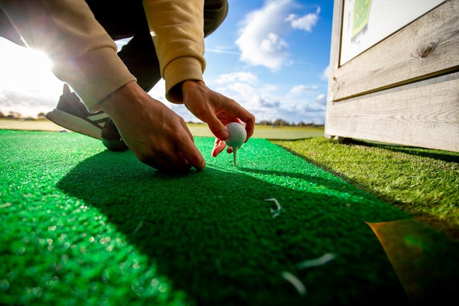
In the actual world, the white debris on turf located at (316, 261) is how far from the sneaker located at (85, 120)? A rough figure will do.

28 in

